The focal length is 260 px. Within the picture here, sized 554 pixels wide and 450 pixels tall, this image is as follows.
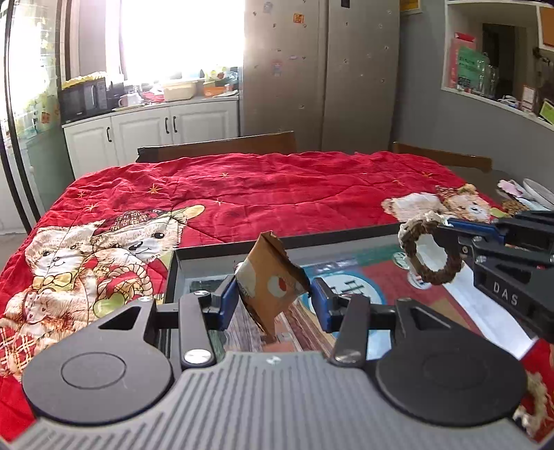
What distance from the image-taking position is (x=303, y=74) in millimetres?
1198

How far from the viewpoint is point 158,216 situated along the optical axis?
14.09 inches

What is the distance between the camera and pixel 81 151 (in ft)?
4.854

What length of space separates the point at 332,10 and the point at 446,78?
0.694 meters

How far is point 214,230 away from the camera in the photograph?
1.104ft

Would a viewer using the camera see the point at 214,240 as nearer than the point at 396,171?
Yes

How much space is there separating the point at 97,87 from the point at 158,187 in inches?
62.17

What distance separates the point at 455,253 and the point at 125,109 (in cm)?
187.7

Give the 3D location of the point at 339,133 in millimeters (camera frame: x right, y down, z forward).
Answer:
(374, -496, 1396)

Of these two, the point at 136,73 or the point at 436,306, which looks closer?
the point at 436,306

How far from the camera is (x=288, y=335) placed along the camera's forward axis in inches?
7.90

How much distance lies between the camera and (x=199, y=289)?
236mm

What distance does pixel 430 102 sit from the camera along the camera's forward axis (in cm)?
111.9

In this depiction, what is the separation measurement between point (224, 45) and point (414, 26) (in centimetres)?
140.1

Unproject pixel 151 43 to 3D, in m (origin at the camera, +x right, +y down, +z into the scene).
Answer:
(-1.004, -1.445, 1.567)

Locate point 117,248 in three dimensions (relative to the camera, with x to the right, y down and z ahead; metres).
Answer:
(-0.207, 0.038, 0.294)

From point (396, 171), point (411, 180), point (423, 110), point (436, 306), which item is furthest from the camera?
point (423, 110)

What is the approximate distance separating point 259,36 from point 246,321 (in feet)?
4.326

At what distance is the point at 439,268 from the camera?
26.1 cm

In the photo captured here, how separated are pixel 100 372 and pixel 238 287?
9.4cm

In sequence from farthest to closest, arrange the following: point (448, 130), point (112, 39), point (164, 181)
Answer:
point (112, 39) → point (448, 130) → point (164, 181)

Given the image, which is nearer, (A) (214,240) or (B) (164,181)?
(A) (214,240)

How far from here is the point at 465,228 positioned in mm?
164
